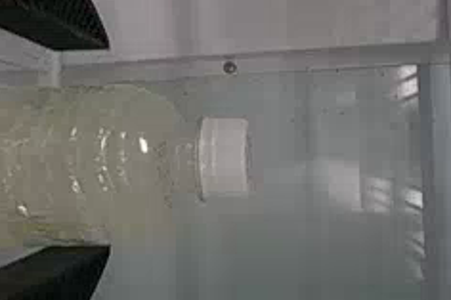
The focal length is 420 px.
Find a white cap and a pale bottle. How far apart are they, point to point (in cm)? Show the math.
White cap: pixel (224, 155), depth ≈ 14.5 cm
Pale bottle: pixel (117, 163), depth ≈ 14.2 cm
Gap across the image ≈ 3.7 cm
Depth gap = 14.5 − 14.2 = 0.3 cm
Total distance = √(gap across the image² + depth gap²) = √(3.7² + 0.3²) = 3.7 cm
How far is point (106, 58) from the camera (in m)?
0.299
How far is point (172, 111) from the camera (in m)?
0.160
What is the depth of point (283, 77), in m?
0.307
